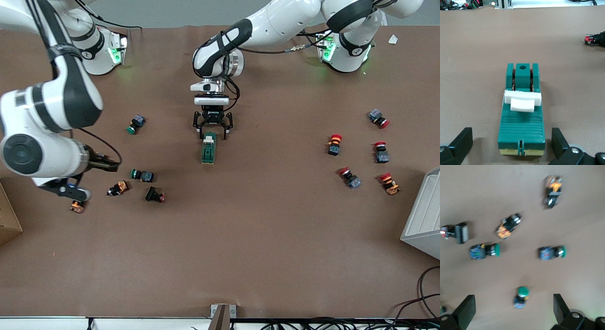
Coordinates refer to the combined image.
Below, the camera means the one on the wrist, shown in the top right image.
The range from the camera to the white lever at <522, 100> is 0.14 m.
